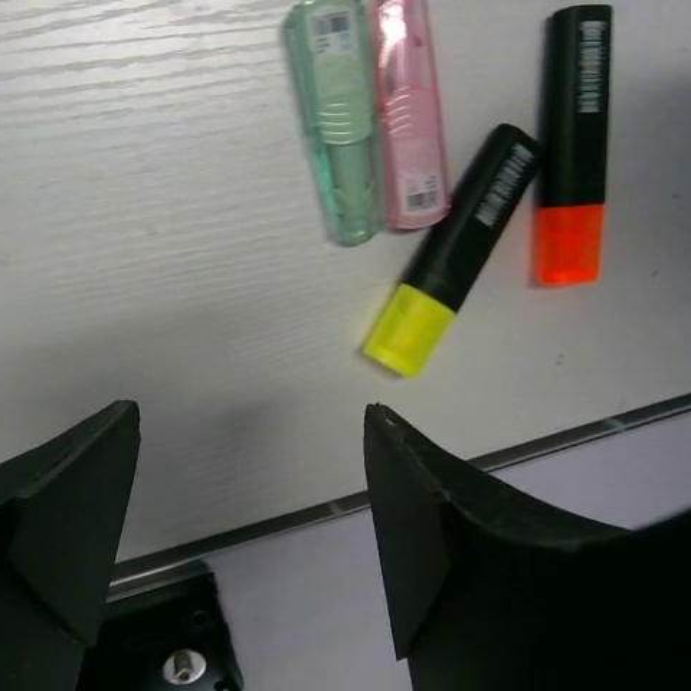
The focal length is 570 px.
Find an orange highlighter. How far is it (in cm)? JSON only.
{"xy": [576, 89], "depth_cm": 21.3}
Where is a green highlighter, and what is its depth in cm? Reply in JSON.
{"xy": [327, 35], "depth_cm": 18.8}
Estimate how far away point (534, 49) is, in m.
0.217
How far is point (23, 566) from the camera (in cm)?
8.2
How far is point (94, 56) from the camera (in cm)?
18.6
